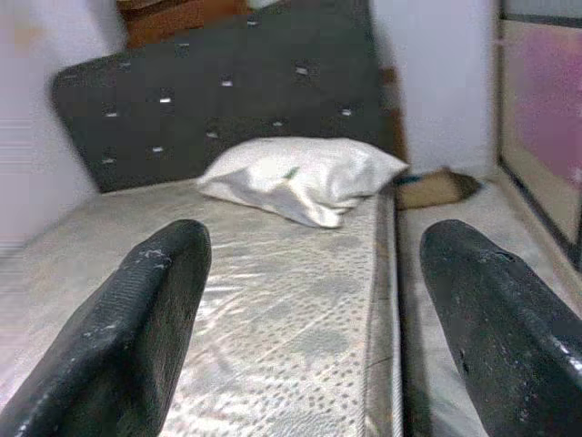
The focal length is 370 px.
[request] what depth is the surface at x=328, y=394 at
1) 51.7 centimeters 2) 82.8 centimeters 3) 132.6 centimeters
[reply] 1
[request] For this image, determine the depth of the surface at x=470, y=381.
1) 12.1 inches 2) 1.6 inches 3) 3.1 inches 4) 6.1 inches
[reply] 3
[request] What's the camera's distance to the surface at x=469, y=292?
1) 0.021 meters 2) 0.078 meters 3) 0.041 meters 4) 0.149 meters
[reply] 2
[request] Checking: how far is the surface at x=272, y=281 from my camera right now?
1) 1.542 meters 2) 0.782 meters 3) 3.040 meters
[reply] 2
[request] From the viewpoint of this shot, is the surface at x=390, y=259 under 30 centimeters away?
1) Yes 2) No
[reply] 2
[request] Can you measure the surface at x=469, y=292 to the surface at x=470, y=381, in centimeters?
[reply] 2.0 centimeters
